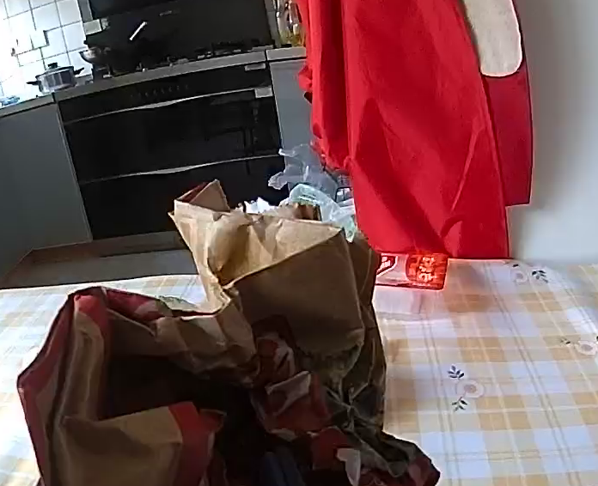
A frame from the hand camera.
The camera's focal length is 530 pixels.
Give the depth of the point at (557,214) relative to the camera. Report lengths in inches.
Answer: About 27.9in from the camera.
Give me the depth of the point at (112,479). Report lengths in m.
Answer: Approximately 0.078m.
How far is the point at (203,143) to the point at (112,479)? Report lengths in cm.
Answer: The distance is about 213.2cm.
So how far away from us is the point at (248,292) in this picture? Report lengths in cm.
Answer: The camera is 12.4cm from the point at (248,292).
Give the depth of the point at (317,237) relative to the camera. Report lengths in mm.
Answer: Roughly 135mm from the viewpoint.
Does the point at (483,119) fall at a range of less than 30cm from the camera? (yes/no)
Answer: No.
